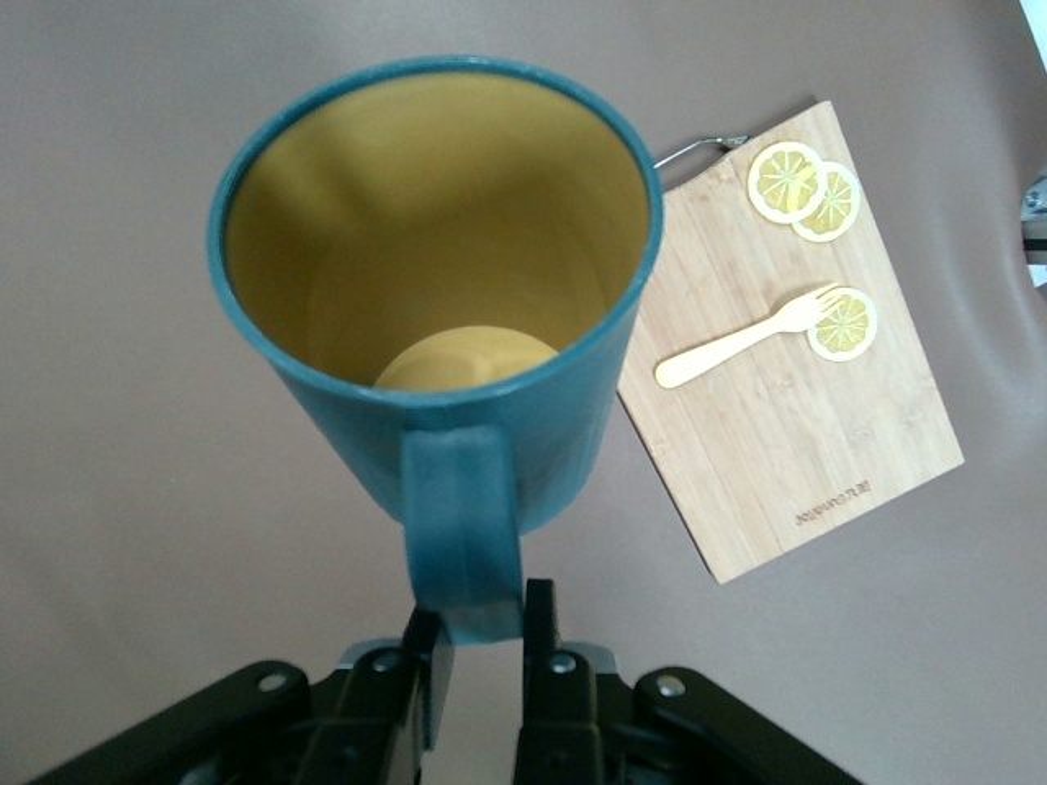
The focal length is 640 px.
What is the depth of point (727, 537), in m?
0.554
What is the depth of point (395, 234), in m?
0.143
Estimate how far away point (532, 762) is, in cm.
8.5
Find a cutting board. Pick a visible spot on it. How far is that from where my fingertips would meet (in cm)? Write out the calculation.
Where the fingertips would meet: pixel (488, 639), depth ~ 16.4 cm
Cutting board: pixel (818, 442), depth ~ 53.7 cm
Forward = object depth - fingertip depth = 53.7 - 16.4 = 37.3 cm
Right of the fingertips ~ 25.7 cm
Down from the fingertips ~ -2.6 cm
Straight-line distance = sqrt(forward**2 + right**2 + down**2) = sqrt(37.3**2 + 25.7**2 + (-2.6)**2) = 45.4 cm
